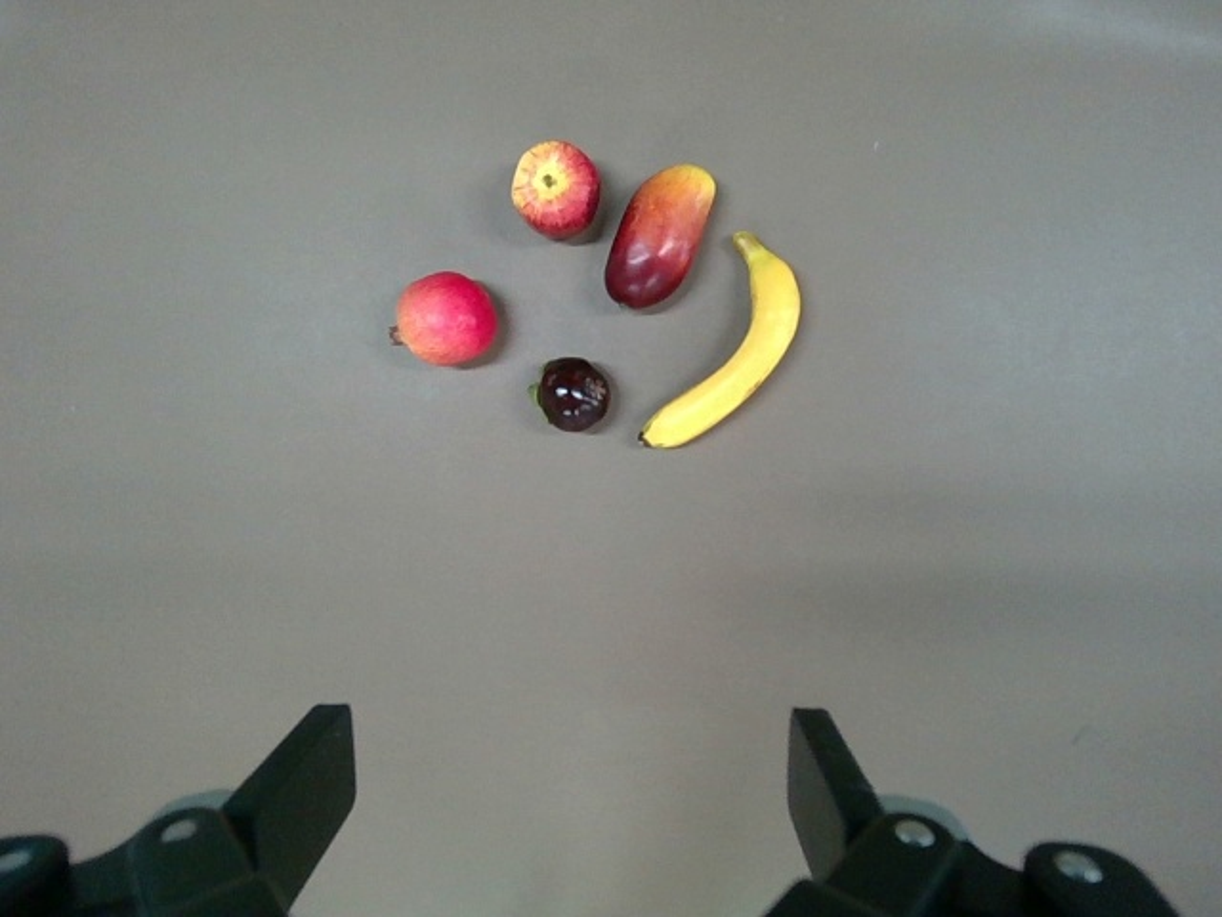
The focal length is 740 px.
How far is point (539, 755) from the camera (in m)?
0.679
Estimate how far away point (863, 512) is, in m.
0.628
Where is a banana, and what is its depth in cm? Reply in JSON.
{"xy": [711, 400], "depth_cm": 59.3}
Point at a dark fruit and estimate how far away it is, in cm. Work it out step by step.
Location: (569, 392)
Edge pixels: (554, 361), (592, 425)
Size in the image = sqrt((592 - 554)**2 + (425 - 361)**2) = 74 px
Actual size ~ 6.0 cm
Distance from the camera = focal length * actual size / size in the image = 740 * 6.0 / 74 = 60.0 cm
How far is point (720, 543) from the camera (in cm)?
64.3
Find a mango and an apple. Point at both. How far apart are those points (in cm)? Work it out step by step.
Mango: pixel (659, 234), depth ~ 56.9 cm
Apple: pixel (558, 182), depth ~ 56.3 cm
Gap across the image ~ 8.6 cm
Depth gap = 56.9 - 56.3 = 0.6 cm
Total distance = sqrt(gap across the image**2 + depth gap**2) = sqrt(8.6**2 + 0.6**2) = 8.6 cm
